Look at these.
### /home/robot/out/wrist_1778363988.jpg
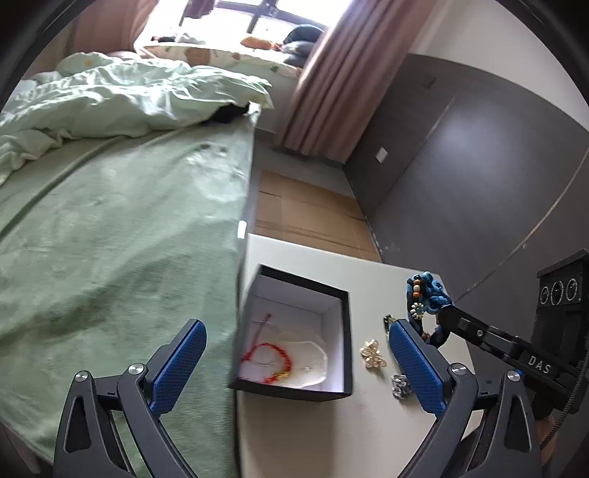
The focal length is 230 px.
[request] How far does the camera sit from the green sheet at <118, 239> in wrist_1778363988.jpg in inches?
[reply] 8.8 inches
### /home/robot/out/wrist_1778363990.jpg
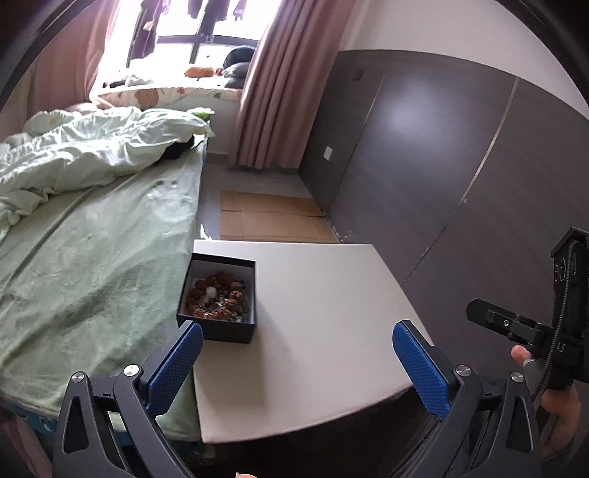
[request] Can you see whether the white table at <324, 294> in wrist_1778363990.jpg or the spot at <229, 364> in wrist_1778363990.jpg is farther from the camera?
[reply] the white table at <324, 294> in wrist_1778363990.jpg
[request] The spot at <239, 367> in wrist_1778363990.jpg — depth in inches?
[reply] 10.8 inches
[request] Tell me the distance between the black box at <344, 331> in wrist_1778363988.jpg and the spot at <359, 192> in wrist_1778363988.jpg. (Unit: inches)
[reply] 55.6 inches
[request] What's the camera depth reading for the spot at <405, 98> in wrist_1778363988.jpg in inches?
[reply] 41.8 inches
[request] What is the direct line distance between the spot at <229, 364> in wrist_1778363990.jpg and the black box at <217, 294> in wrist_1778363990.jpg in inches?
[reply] 4.2 inches
